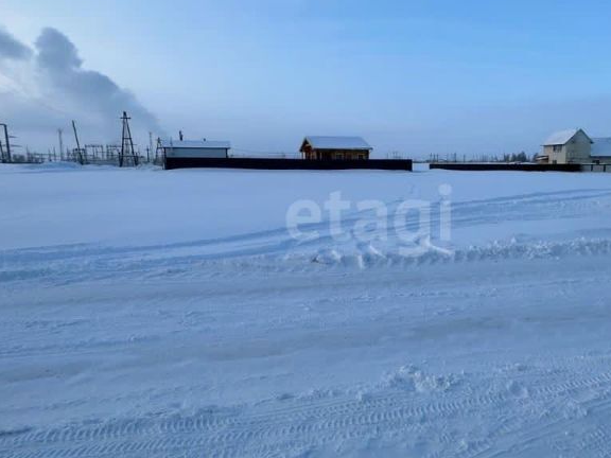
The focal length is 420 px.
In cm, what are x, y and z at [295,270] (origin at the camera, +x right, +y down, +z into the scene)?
(-8, 57, 586)

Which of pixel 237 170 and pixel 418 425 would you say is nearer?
pixel 418 425

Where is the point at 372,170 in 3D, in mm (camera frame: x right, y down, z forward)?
(6165, -5180, 36671)

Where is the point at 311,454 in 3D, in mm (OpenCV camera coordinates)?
(55, 1260, 2421)

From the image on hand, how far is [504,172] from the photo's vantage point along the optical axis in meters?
37.6

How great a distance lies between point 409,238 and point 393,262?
1.64 m

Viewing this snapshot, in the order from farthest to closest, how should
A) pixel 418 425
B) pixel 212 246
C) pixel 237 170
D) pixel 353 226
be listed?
1. pixel 237 170
2. pixel 353 226
3. pixel 212 246
4. pixel 418 425

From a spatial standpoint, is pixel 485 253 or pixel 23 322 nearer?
pixel 23 322

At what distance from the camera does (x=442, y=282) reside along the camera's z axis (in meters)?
5.12

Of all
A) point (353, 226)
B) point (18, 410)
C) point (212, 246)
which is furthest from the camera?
point (353, 226)

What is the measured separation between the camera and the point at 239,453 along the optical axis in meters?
2.48

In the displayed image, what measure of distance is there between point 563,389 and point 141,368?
3.14 m

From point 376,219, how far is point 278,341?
6.27 m

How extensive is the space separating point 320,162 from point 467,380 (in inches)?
1346

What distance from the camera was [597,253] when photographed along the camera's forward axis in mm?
6159

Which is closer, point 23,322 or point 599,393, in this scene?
point 599,393

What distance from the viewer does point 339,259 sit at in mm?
6232

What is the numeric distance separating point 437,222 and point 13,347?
299 inches

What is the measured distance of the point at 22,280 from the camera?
5843mm

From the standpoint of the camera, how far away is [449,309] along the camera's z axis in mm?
4278

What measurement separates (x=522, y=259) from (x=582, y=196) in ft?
36.4

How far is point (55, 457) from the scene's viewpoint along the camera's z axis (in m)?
2.60

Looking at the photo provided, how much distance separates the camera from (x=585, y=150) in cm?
5454
